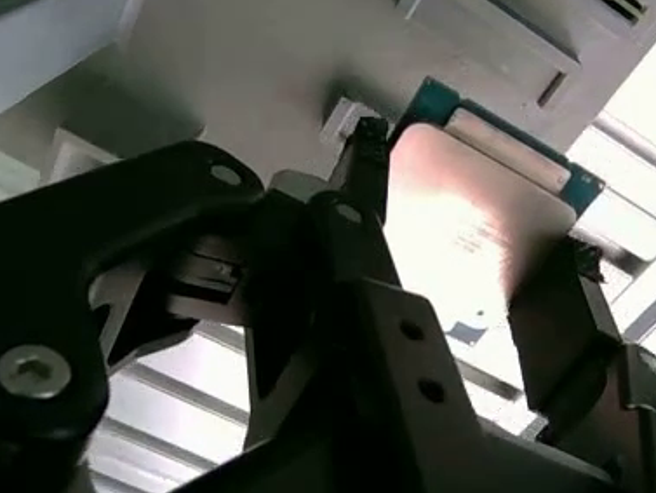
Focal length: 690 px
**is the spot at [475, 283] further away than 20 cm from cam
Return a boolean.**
false

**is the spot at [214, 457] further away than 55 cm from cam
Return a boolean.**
false

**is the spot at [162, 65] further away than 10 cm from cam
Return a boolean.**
true

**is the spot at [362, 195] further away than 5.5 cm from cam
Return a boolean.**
true

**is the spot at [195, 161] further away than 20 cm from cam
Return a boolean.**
false

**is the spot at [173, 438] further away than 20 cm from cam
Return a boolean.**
true

